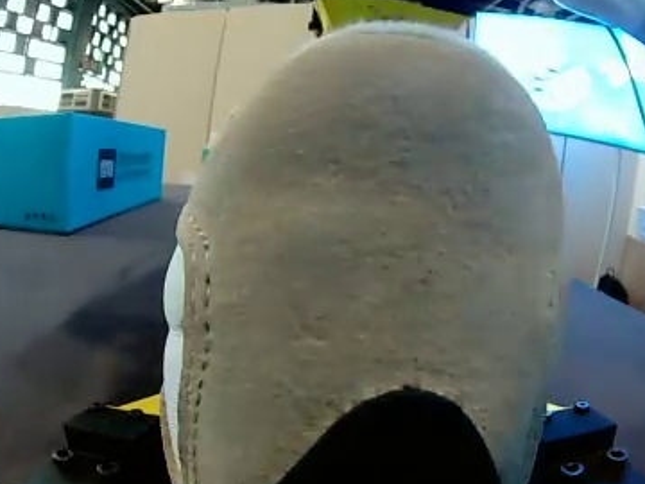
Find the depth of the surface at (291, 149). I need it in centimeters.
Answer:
6.3 cm
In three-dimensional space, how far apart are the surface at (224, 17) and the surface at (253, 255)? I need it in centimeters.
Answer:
269.0 cm
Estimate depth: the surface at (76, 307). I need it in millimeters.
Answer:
212 mm
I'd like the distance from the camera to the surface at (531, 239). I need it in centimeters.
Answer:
6.5 cm
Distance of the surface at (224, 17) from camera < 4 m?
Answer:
yep
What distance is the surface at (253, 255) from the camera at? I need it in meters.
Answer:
0.063 m
